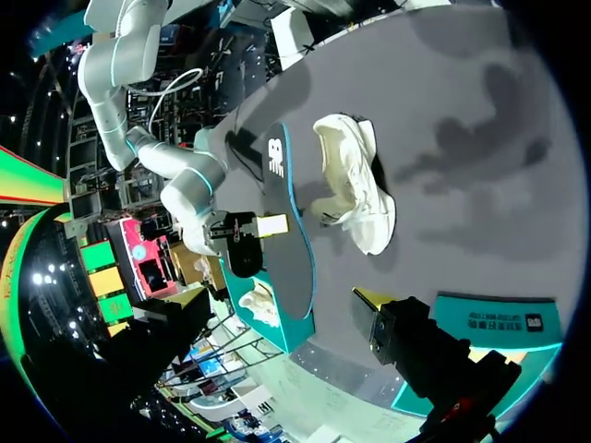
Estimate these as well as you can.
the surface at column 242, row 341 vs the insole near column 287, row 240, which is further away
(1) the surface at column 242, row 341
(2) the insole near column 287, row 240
1

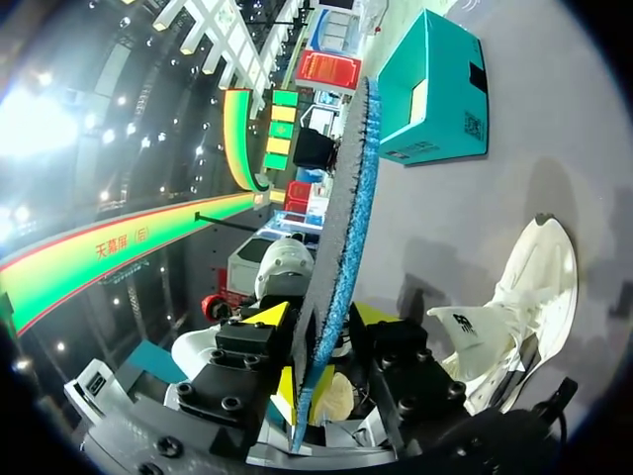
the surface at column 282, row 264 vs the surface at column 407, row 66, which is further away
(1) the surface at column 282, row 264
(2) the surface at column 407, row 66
2

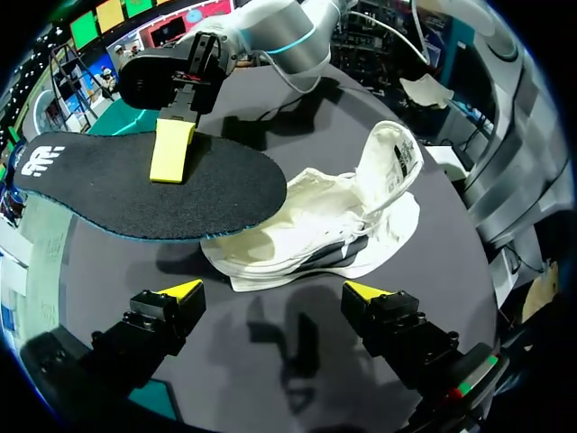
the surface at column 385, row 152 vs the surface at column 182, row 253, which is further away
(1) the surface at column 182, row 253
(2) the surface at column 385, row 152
1

